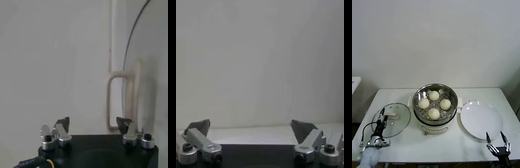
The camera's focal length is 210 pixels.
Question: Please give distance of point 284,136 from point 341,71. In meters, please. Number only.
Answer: 0.305

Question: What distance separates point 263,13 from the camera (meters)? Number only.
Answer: 0.707

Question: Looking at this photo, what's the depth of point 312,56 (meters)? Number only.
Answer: 0.737

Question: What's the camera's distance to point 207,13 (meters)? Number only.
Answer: 0.694

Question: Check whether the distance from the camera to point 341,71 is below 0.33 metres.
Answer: no

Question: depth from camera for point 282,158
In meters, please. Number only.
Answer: 0.153

